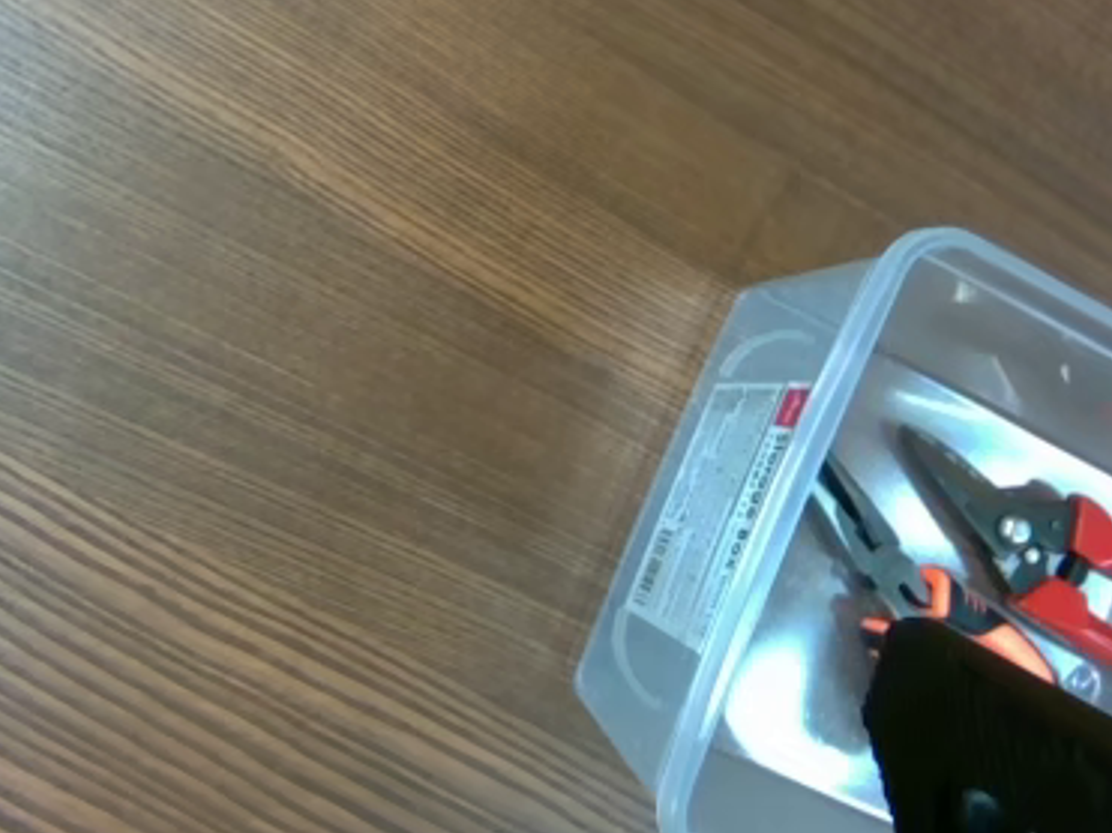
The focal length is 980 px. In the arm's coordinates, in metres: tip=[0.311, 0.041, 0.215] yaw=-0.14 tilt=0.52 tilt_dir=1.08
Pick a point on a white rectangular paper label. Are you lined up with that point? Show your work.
White rectangular paper label: pixel (738, 441)
Going straight down, the gripper lands at: (278, 444)
Gap right in the picture ≈ 0.136 m
Gap up in the picture ≈ 0.005 m
Picture right, in the arm's axes = (cos(yaw), sin(yaw)) = (cos(-0.14), sin(-0.14)) = (0.990, -0.140)
Picture up, in the arm's axes = (-sin(yaw), cos(yaw)) = (0.140, 0.990)
Move = gap right × picture right + gap up × picture up = 0.136 × (0.990, -0.140) + 0.005 × (0.140, 0.990) = (0.135, -0.014) m
Goal = tip + move = (0.311, 0.041) + (0.135, -0.014) = (0.446, 0.027) m
Distance to move = √(0.135² + (-0.014)²) = 0.136 m
Lined up (within 0.02 m)? 0.136 ≥ 0.02, so no
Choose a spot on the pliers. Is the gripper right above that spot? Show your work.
Pliers: pixel (1047, 531)
Going straight down, the gripper lands at: (278, 444)
Gap right in the picture ≈ 0.287 m
Gap up in the picture ≈ -0.034 m
Picture right, in the arm's axes = (cos(yaw), sin(yaw)) = (cos(-0.14), sin(-0.14)) = (0.990, -0.140)
Picture up, in the arm's axes = (-sin(yaw), cos(yaw)) = (0.140, 0.990)
Move = gap right × picture right + gap up × picture up = 0.287 × (0.990, -0.140) + (-0.034) × (0.140, 0.990) = (0.279, -0.074) m
Goal = tip + move = (0.311, 0.041) + (0.279, -0.074) = (0.590, -0.033) m
Distance to move = √(0.279² + (-0.074)²) = 0.289 m
Lined up (within 0.02 m)? 0.289 ≥ 0.02, so no
